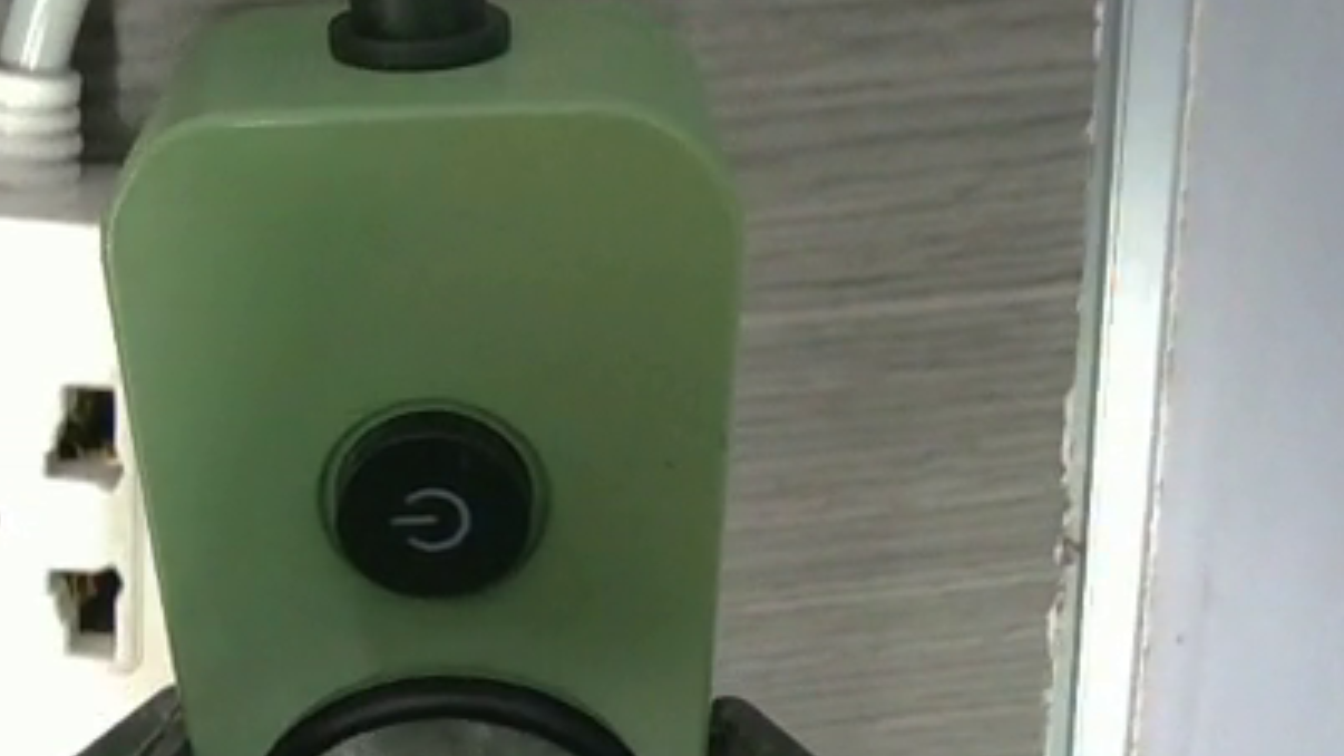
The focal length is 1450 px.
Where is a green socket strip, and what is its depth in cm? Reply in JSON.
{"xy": [419, 249], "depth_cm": 9.9}
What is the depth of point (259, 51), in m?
0.11
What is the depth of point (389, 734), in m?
0.12
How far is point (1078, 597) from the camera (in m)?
0.19
